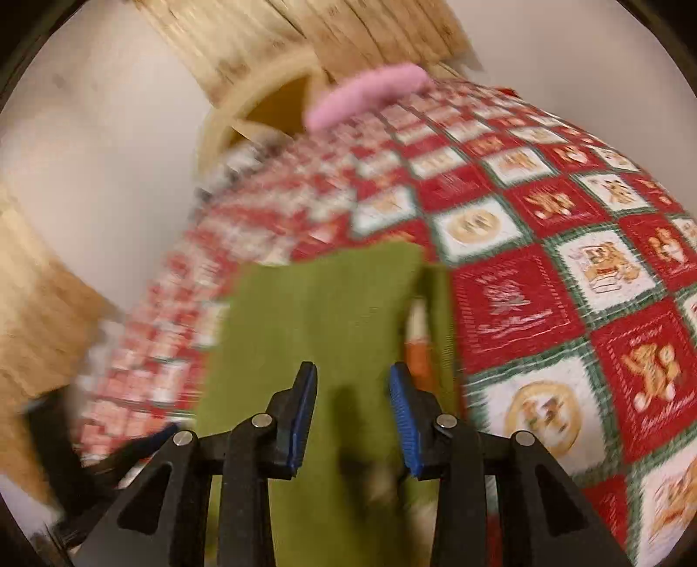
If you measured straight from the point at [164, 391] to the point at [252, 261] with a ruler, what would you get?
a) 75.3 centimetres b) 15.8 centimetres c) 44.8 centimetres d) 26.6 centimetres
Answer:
d
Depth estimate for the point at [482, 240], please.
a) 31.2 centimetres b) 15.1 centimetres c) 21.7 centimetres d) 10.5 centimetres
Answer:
c
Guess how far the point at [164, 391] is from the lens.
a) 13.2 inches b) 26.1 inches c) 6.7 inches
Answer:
a
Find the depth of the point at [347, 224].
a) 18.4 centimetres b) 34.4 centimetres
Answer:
b
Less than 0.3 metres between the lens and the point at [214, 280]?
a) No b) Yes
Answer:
a
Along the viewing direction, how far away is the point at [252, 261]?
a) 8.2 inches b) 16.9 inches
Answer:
b
